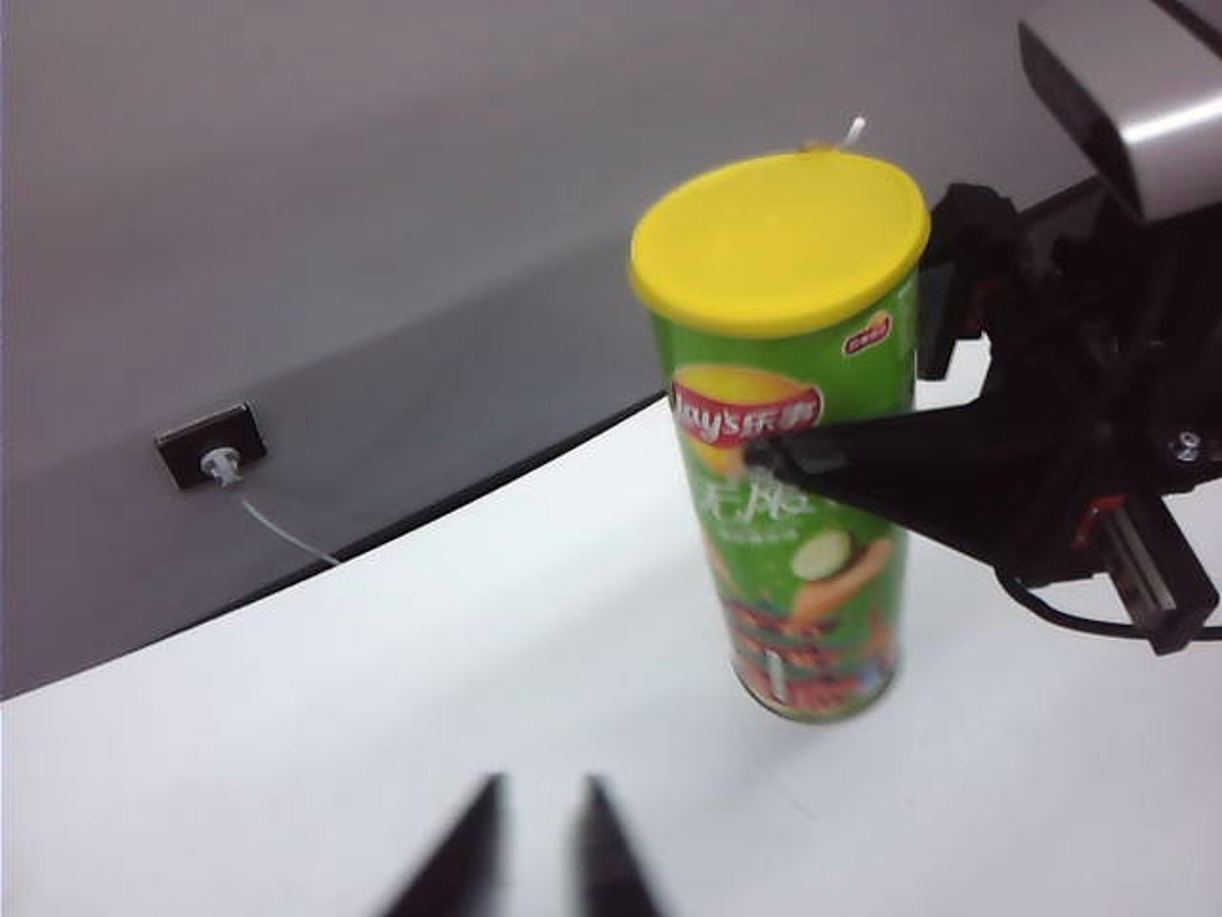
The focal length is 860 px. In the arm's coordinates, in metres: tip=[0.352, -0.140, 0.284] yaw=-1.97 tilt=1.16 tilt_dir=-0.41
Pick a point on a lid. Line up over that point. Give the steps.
Lid: pixel (778, 243)
Going straight down, the gripper lands: below the picture
Gap right in the picture ≈ 0.048 m
Gap up in the picture ≈ 0.159 m
Picture right, in the arm's axes = (cos(yaw), sin(yaw)) = (cos(-1.97), sin(-1.97)) = (-0.389, -0.921)
Picture up, in the arm's axes = (-sin(yaw), cos(yaw)) = (0.921, -0.389)
Move = gap right × picture right + gap up × picture up = 0.048 × (-0.389, -0.921) + 0.159 × (0.921, -0.389) = (0.128, -0.106) m
New position = tip + move = (0.352, -0.140) + (0.128, -0.106) = (0.480, -0.246) m
Distance to move = √(0.128² + (-0.106)²) = 0.166 m
Lined up before the move (within 0.02 m)? 0.166 ≥ 0.02, so no
